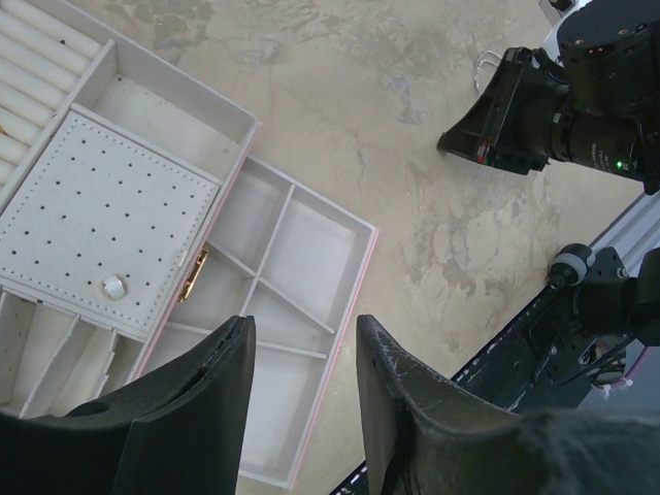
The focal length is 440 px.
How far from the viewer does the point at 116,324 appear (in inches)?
9.64

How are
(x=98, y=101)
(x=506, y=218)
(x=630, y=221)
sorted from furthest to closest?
1. (x=630, y=221)
2. (x=506, y=218)
3. (x=98, y=101)

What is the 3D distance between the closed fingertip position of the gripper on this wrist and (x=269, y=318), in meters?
0.21

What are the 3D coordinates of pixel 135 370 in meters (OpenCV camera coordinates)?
(-0.107, 0.068, 0.241)

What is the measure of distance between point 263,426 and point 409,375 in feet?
0.93

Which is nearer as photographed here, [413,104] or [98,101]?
[98,101]

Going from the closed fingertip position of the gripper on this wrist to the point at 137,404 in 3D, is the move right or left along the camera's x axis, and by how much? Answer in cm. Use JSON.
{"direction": "left", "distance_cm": 2.3}

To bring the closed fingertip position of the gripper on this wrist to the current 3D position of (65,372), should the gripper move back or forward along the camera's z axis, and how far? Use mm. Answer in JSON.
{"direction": "forward", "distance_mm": 89}

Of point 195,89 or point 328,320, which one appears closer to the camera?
point 195,89

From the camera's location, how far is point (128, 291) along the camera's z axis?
0.830 ft

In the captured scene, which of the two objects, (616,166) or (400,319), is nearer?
(616,166)

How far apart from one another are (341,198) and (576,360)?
0.33 meters

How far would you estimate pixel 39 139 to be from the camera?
245 millimetres

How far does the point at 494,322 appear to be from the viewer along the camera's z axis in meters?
0.47

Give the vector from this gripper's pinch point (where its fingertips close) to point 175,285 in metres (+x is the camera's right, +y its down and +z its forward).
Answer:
(-0.082, -0.004, 0.111)

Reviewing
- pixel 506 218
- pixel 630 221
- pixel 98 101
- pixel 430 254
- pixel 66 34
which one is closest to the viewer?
pixel 66 34

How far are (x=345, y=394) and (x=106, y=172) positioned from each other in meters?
0.26

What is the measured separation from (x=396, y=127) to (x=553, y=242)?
246 mm

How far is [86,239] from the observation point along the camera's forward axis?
0.817 ft

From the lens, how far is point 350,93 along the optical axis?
0.44 meters

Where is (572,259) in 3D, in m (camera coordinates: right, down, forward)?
(0.279, 0.014, 0.507)

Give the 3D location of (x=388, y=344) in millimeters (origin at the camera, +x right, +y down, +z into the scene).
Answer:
(15, 24, 111)

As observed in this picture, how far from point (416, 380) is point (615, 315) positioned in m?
0.47

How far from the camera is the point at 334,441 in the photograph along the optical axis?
1.217 ft

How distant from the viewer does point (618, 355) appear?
0.52 metres

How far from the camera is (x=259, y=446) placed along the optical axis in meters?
0.34

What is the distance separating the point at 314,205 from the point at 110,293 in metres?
0.18
